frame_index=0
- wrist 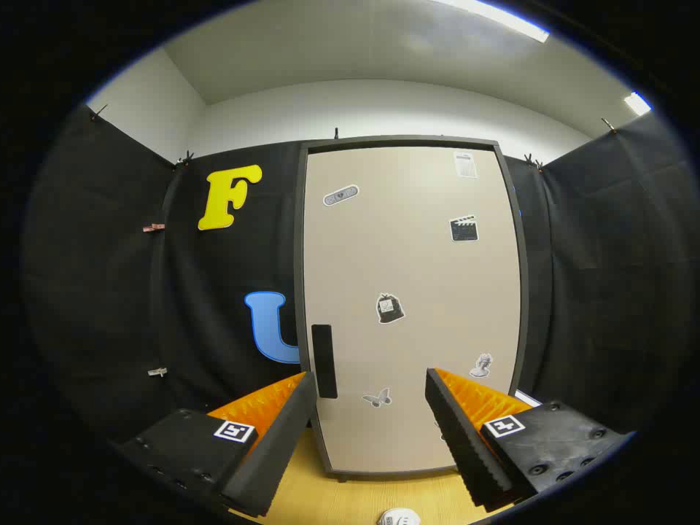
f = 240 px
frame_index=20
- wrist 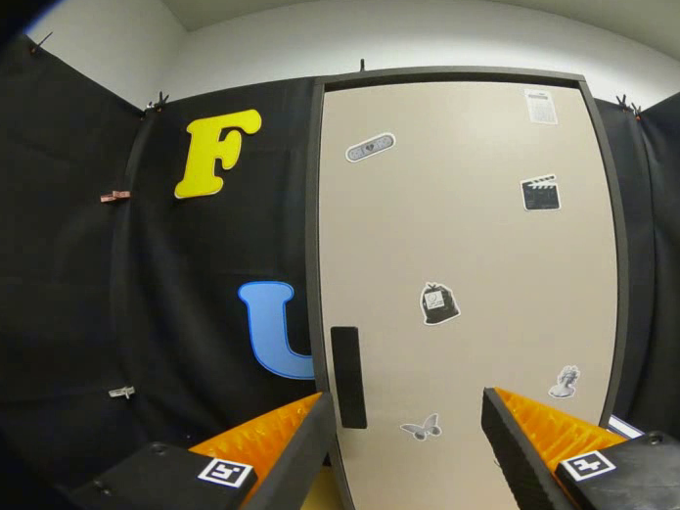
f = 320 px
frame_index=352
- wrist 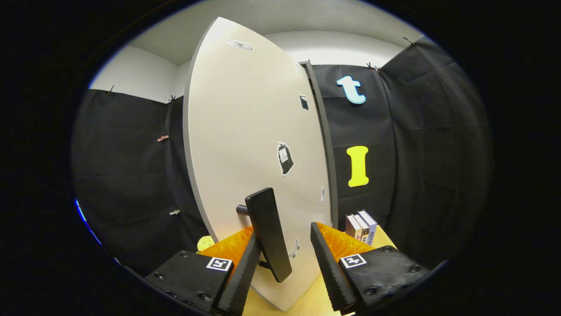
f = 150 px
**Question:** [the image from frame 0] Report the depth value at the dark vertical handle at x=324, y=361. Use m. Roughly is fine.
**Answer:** 0.34 m

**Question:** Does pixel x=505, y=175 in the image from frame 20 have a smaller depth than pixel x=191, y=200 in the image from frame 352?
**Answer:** Yes

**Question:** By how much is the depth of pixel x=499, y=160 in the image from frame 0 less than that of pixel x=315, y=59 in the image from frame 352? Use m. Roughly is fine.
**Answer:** 0.58 m

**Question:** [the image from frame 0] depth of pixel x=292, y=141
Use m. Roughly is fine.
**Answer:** 0.87 m

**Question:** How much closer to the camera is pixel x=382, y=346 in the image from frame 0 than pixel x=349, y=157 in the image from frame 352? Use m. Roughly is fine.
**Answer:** 0.56 m

